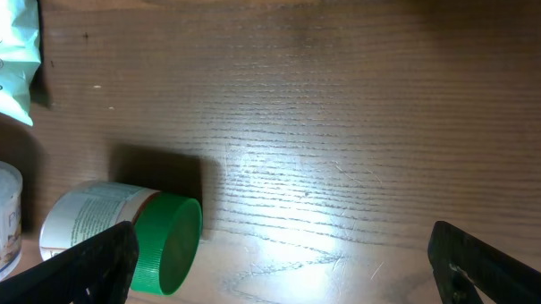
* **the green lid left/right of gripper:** Left.
